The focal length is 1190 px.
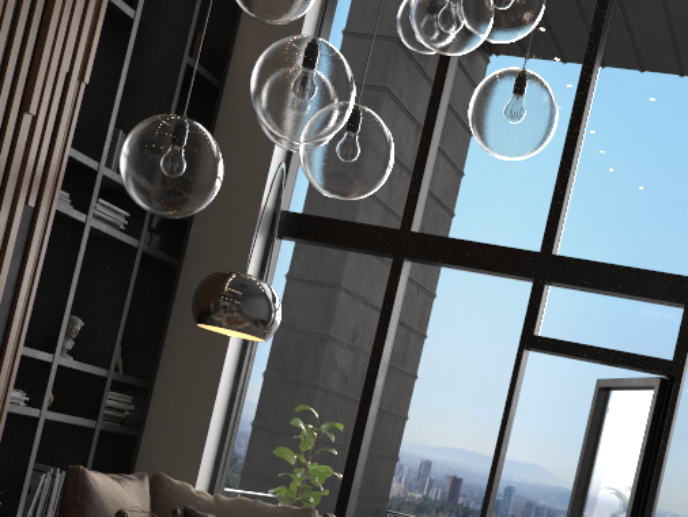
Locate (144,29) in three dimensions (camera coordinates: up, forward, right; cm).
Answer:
(127, 721, -112)

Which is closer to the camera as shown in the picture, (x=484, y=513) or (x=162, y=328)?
(x=484, y=513)

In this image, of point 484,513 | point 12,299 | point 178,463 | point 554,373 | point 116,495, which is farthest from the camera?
point 554,373

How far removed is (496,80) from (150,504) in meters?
2.81

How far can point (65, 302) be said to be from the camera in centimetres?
637

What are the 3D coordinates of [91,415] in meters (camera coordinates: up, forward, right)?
(-0.88, 6.75, -1.41)

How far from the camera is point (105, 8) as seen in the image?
20.0 feet

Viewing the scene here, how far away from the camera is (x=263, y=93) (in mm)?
2758

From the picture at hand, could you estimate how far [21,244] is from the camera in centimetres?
576

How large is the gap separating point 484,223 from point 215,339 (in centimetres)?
172

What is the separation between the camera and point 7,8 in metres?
5.50

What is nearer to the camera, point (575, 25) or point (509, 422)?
point (509, 422)

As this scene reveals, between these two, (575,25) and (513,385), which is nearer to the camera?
(513,385)

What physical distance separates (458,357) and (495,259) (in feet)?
1.96

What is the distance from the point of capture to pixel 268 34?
7.48m

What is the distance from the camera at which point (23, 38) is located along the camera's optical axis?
5636mm

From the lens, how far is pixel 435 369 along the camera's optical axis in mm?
6868

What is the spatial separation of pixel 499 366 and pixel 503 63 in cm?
179

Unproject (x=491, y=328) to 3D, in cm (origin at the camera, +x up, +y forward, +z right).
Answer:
(-40, 680, 84)

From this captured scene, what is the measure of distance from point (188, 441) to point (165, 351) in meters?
0.57

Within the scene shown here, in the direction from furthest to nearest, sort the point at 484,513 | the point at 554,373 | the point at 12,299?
the point at 554,373 > the point at 484,513 > the point at 12,299

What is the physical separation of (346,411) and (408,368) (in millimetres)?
457

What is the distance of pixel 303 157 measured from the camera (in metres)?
3.04
